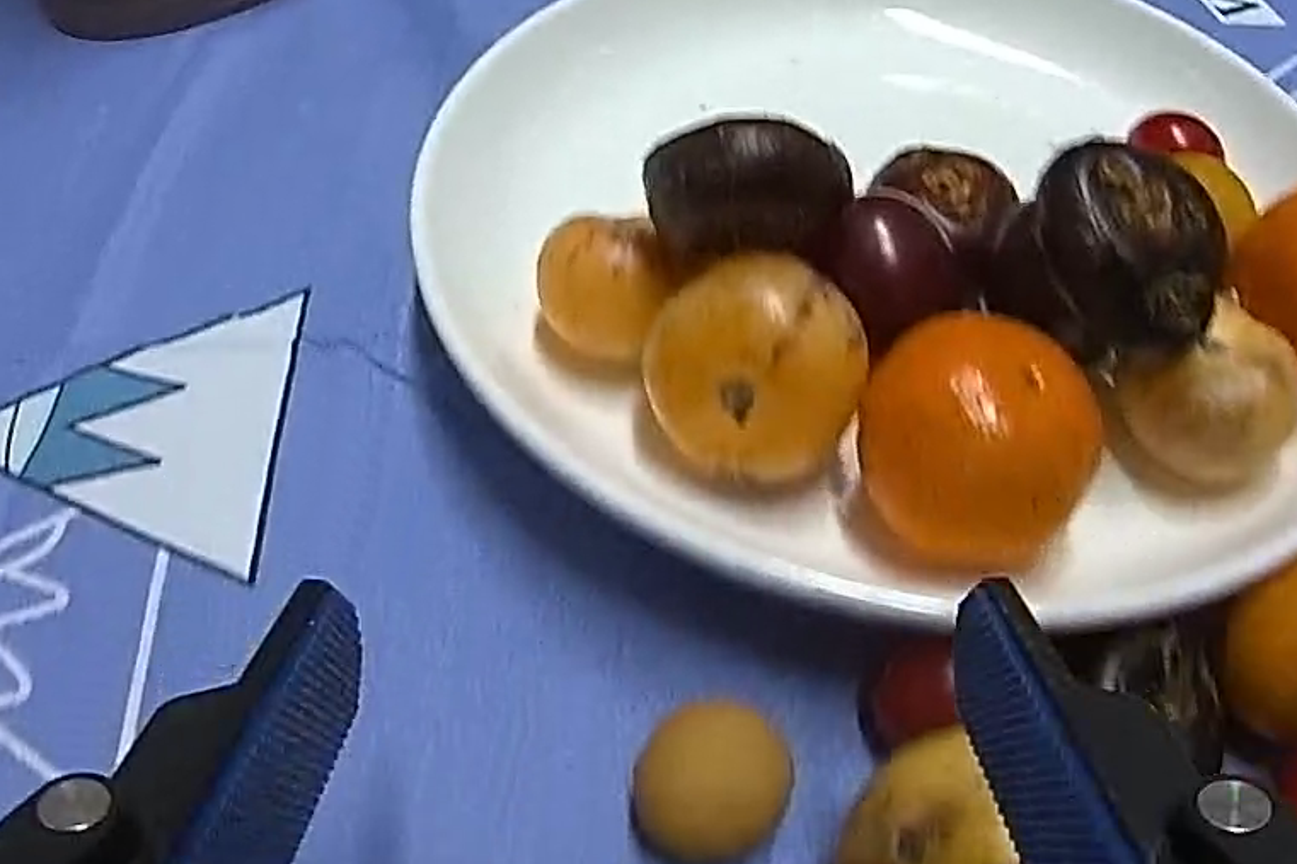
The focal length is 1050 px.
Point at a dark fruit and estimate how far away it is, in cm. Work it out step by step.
Position in the image: (735, 184)
Edges: (645, 194), (851, 182)
Size in the image = sqrt((851 - 645)^2 + (194 - 182)^2) = 206 px
Real size: about 4.0 cm
Distance = focal length * real size / size in the image = 1050 * 4.0 / 206 = 20.4 cm
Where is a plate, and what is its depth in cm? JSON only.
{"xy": [887, 45], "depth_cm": 33.6}
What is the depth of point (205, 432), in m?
0.240
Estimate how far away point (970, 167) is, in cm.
25.7
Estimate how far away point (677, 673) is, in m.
0.195
